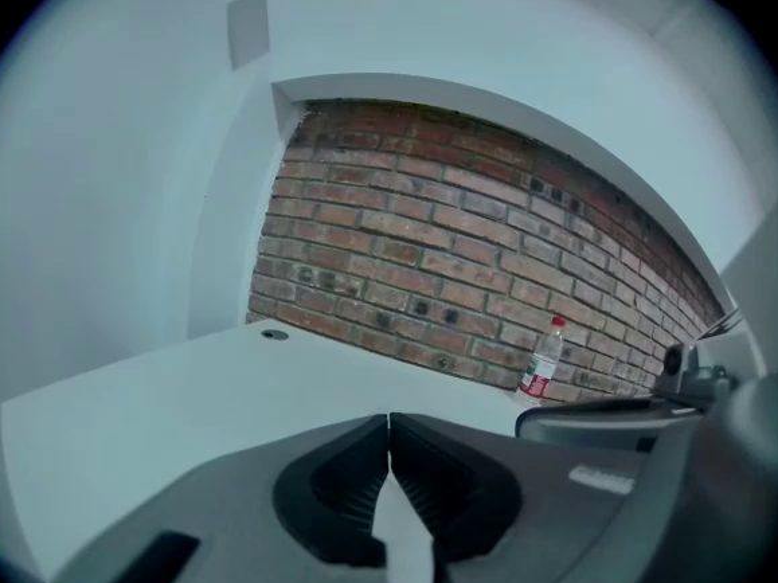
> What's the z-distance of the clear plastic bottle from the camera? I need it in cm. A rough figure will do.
38 centimeters.
